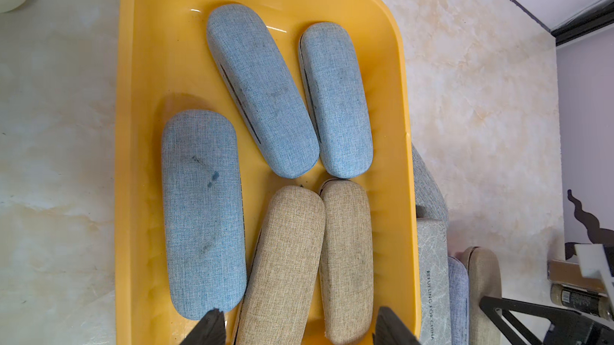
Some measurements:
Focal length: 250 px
[request] Which one, the tan case at (282, 281) or the blue case at (200, 152), is farther from the gripper's fingertips?
[reply] The blue case.
[request] In the image, is the tan case at (282, 281) up or down from the yellow tray at (167, 75)?
[reply] Down.
[request] For alignment with the gripper, which side of the frame should the yellow tray at (167, 75) be shifted toward?
[reply] Right.
